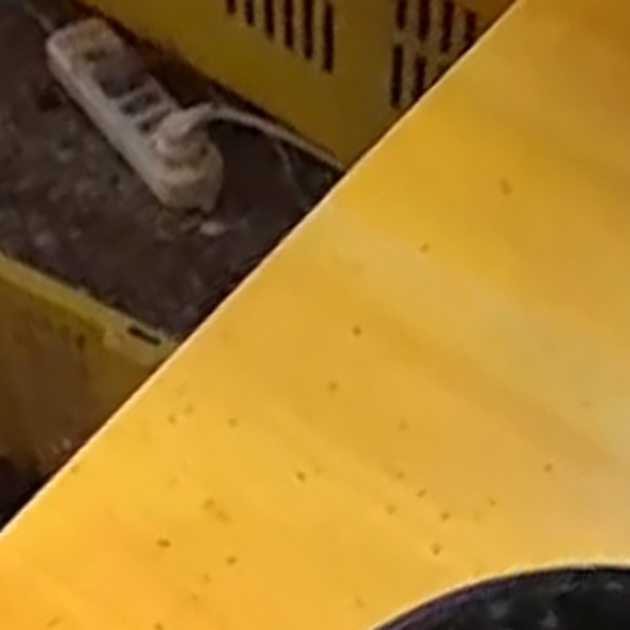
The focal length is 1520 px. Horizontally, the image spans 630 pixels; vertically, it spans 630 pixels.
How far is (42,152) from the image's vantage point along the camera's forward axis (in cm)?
119.5

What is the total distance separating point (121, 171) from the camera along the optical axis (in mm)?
1186

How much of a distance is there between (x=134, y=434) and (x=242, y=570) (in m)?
0.054

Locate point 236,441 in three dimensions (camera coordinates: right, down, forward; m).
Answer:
(-0.023, 0.038, 0.453)

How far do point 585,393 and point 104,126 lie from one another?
0.789 m

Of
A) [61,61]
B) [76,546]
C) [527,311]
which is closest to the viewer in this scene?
[76,546]

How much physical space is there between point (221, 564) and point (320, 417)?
5.6 centimetres

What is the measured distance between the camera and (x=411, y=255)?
1.623ft

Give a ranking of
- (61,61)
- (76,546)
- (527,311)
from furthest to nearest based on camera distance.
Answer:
(61,61) > (527,311) > (76,546)

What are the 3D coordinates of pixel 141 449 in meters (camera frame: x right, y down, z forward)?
(-0.051, 0.040, 0.450)

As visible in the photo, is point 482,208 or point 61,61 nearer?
point 482,208

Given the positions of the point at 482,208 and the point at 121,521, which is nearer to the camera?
the point at 121,521

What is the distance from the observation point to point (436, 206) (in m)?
0.506

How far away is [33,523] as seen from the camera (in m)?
0.436

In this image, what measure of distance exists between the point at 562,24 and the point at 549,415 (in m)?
0.164

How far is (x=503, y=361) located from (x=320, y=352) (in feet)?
0.188

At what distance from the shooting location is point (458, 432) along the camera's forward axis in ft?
1.504

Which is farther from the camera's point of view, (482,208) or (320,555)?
(482,208)

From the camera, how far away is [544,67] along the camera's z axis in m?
0.541

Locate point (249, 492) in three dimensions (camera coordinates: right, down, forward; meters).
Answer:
(-0.019, 0.052, 0.445)

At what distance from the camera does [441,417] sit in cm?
46.1

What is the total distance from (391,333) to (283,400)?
0.140ft

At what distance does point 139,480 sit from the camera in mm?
445
